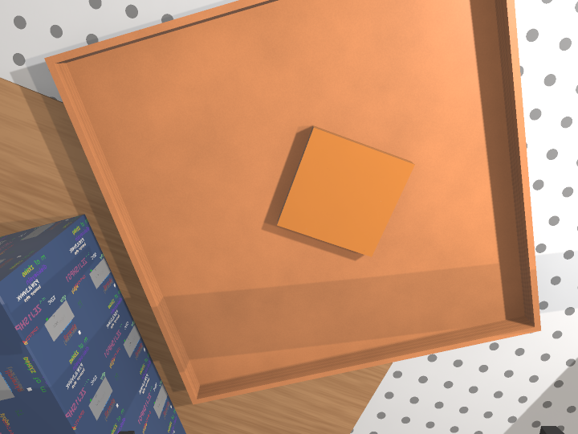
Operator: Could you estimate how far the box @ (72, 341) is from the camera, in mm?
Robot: approximately 241 millimeters
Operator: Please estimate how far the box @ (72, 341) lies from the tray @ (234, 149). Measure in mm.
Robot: approximately 138 millimeters
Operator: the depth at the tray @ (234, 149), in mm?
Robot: approximately 267 millimeters
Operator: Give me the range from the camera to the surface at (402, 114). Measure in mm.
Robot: approximately 260 millimeters
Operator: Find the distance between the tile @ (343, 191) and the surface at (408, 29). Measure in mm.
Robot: approximately 96 millimeters
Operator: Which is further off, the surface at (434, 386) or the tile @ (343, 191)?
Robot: the surface at (434, 386)
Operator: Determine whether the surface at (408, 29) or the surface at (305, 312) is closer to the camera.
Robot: the surface at (408, 29)
